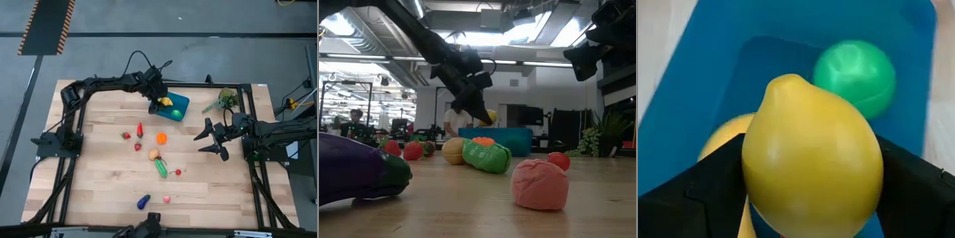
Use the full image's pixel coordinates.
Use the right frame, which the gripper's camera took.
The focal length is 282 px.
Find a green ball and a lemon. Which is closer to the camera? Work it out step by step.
Green ball: at (855, 76), depth ≈ 15.9 cm
Lemon: at (812, 162), depth ≈ 7.0 cm
Comparison: 7.0 < 15.9
Closer: lemon
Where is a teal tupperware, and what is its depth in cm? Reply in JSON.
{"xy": [904, 12], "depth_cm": 15.9}
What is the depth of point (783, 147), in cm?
7.2
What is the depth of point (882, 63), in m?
0.160
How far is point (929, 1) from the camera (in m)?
0.151
